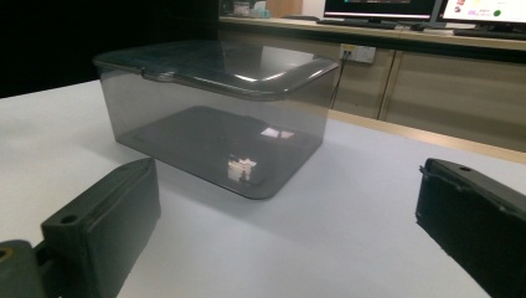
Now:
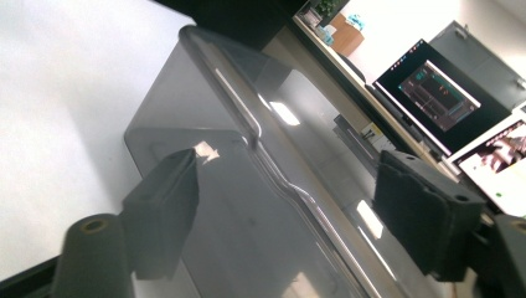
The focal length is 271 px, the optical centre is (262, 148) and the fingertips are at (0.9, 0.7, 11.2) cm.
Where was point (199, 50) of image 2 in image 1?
[101, 64]
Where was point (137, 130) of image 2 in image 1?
[122, 135]
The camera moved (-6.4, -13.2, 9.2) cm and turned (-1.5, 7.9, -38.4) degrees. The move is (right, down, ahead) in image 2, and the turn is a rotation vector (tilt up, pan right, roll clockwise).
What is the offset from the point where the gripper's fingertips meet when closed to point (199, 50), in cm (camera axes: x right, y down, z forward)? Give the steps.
Match in image 1: (101, 64)
Lens distortion: small
Without the rotation = (101, 64) rotated by (1.5, -7.9, 38.4) degrees = (148, -53)
Disparity in y = -53 − 50 = -103 px
Pixels from centre = -53 − 148 = -201 px
Depth = (focal length × move down − pixels from centre × move ahead) / disparity = (271 × (-13.2) − (-201) × 9.2) / (-103) = (-3577.2 − (-1849.2)) / (-103) = -1728 / (-103) = 16.8 cm
Right of the camera = (x − centre x) × depth / focal length = (199 − 262) × 16.8 / 271 = -3.9 cm
Down from the camera = (y − centre y) × depth / focal length = (50 − 148) × 16.8 / 271 = -6.1 cm
From the fingertips = (right, down, depth) − fingertips = (-3.9, -6.1, 16.8) − (0.9, 0.7, 11.2) = (-4.8, -6.8, 5.6) cm
Between the fingers? no
